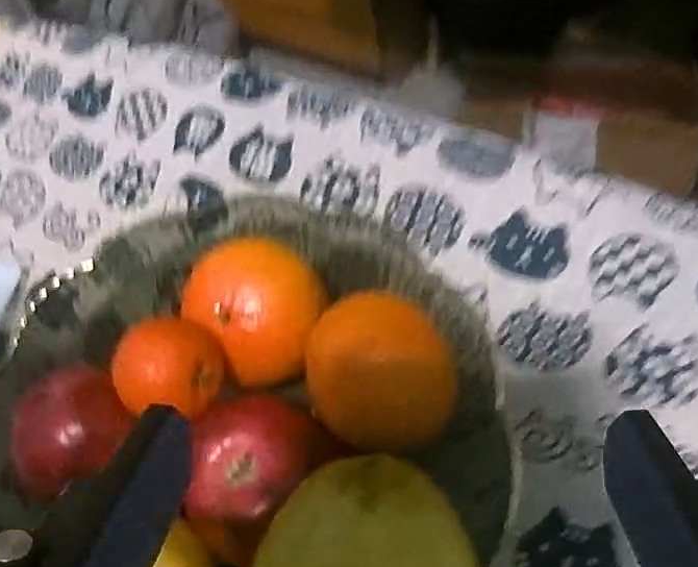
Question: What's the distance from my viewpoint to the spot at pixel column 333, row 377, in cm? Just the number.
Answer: 22.7

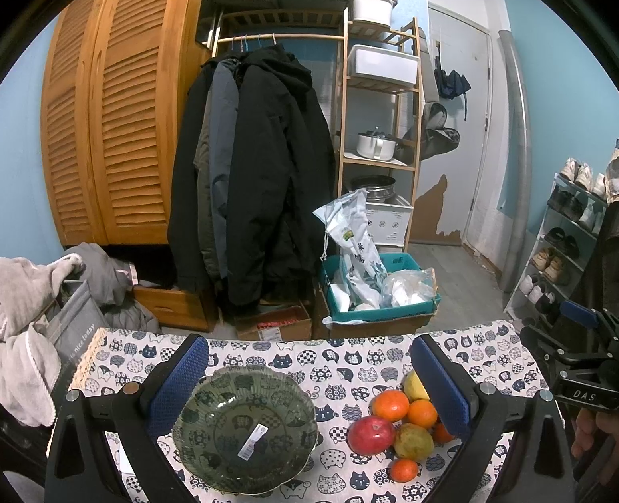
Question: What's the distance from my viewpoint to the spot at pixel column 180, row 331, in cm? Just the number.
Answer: 91.5

